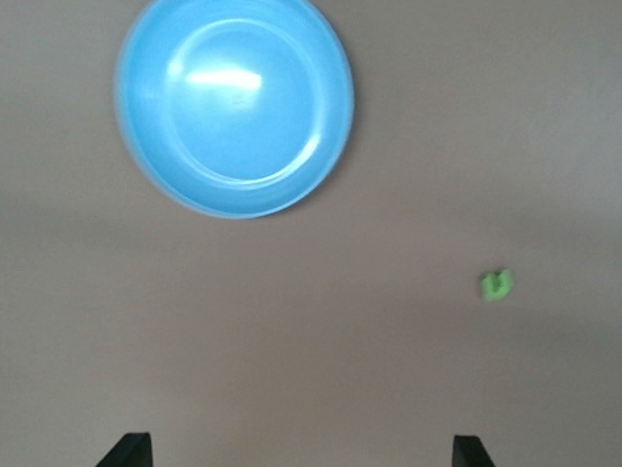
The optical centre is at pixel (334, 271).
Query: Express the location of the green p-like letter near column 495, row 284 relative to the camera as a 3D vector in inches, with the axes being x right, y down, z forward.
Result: (6.1, 0.5, 19.3)
